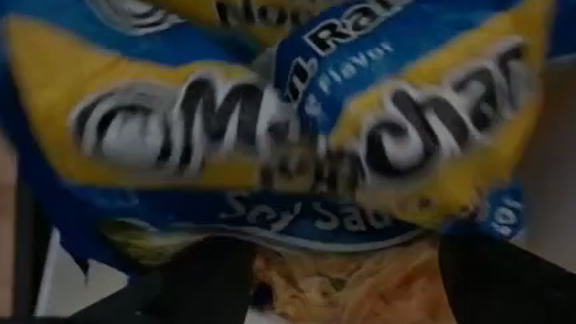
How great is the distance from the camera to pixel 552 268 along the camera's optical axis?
7.4cm

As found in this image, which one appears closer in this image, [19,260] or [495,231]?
[495,231]

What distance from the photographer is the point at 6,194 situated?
0.552 feet

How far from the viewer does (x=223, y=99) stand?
65mm

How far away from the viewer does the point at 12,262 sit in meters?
0.167

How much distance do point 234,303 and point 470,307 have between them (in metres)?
0.049

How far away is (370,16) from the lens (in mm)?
68

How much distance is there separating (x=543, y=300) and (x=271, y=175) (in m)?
0.047

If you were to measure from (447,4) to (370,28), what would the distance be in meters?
0.013

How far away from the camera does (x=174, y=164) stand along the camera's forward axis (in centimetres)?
6.7

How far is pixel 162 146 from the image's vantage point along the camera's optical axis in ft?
0.214

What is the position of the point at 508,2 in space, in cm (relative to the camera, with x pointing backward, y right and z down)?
(-6.7, 3.6, -2.6)

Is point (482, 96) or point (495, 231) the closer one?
point (482, 96)

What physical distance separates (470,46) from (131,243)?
72 mm

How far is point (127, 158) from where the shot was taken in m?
0.067

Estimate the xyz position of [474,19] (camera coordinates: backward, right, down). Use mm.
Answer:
(-67, 29, -23)

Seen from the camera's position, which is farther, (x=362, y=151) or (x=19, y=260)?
(x=19, y=260)

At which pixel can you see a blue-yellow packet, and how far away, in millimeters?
(310,122), 64 millimeters
